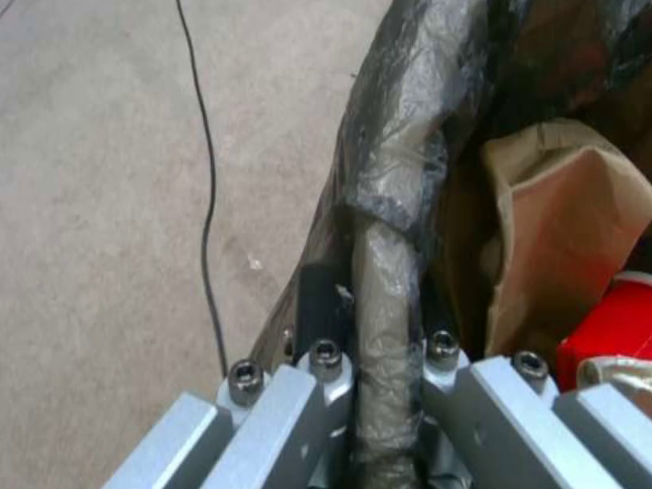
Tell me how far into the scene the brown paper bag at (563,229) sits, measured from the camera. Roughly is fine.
18 centimetres
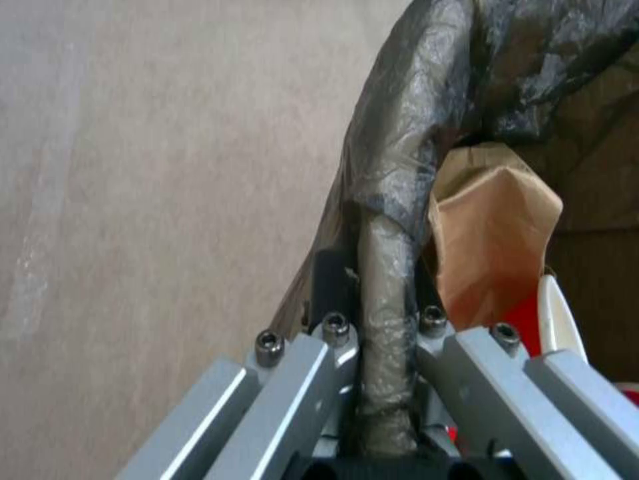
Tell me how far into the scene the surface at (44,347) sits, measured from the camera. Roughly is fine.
46 centimetres
